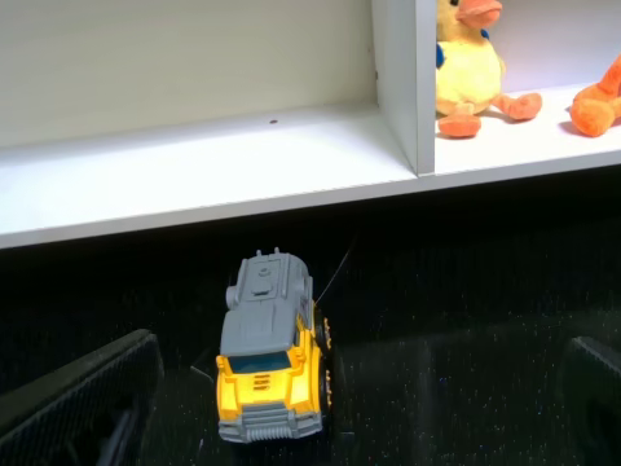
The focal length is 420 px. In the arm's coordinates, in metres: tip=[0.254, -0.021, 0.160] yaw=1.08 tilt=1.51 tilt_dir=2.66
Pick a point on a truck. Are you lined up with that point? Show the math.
Truck: pixel (276, 342)
Where the gripper would land, going straight down: below the picture
Error right in the picture ≈ -0.043 m
Error up in the picture ≈ 0.094 m
Picture right, in the arm's axes = (cos(yaw), sin(yaw)) = (cos(1.08), sin(1.08)) = (0.471, 0.882)
Picture up, in the arm's axes = (-sin(yaw), cos(yaw)) = (-0.882, 0.471)
Move = error right × picture right + error up × picture up = -0.043 × (0.471, 0.882) + 0.094 × (-0.882, 0.471) = (-0.103, 0.006) m
Target = tip + move = (0.254, -0.021) + (-0.103, 0.006) = (0.151, -0.015) m
Length of the move = √((-0.103)² + 0.006²) = 0.103 m
Lined up (within 0.02 m)? 0.103 ≥ 0.02, so no
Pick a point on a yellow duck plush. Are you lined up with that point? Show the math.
Yellow duck plush: pixel (468, 62)
Where the gripper would land, going straight down: below the picture
Error right in the picture ≈ 0.093 m
Error up in the picture ≈ 0.312 m
Picture right, in the arm's axes = (cos(yaw), sin(yaw)) = (cos(1.08), sin(1.08)) = (0.471, 0.882)
Picture up, in the arm's axes = (-sin(yaw), cos(yaw)) = (-0.882, 0.471)
Move = error right × picture right + error up × picture up = 0.093 × (0.471, 0.882) + 0.312 × (-0.882, 0.471) = (-0.231, 0.229) m
Target = tip + move = (0.254, -0.021) + (-0.231, 0.229) = (0.023, 0.208) m
Length of the move = √((-0.231)² + 0.229²) = 0.325 m
Lined up (within 0.02 m)? 0.325 ≥ 0.02, so no
